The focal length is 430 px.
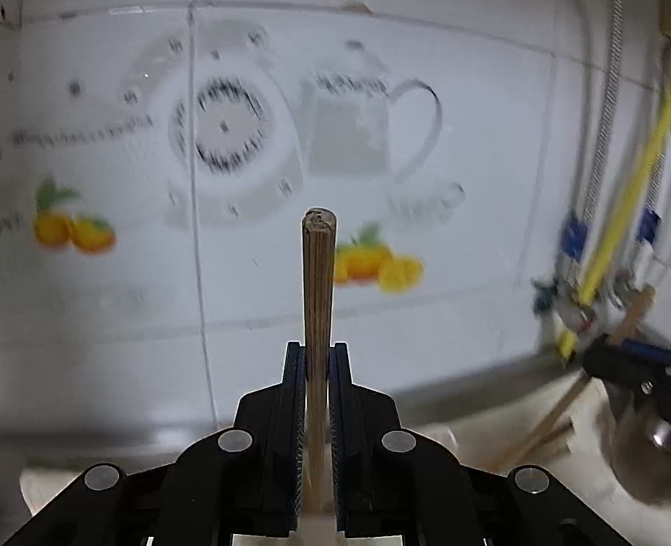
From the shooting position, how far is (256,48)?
0.261 meters

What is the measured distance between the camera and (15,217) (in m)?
0.249

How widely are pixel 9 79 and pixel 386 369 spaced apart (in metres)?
0.419

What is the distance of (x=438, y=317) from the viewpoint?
42.7 cm

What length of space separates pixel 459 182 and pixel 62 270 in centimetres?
33.6

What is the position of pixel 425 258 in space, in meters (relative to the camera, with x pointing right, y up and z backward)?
(0.082, 0.012, -0.388)

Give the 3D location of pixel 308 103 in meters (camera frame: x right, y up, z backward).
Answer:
(-0.019, 0.121, -0.291)

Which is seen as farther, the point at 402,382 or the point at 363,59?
the point at 402,382

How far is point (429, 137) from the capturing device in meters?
0.336

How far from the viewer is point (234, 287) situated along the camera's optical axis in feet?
1.101

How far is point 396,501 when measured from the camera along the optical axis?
0.233 feet

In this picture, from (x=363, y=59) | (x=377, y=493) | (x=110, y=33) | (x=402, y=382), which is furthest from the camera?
(x=402, y=382)

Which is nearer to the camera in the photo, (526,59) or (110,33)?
(110,33)

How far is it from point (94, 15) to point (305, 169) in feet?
0.623

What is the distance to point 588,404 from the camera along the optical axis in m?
0.548

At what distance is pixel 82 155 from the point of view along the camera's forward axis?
25.1cm

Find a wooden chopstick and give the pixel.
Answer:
[318, 285]

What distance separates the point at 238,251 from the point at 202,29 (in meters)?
0.165
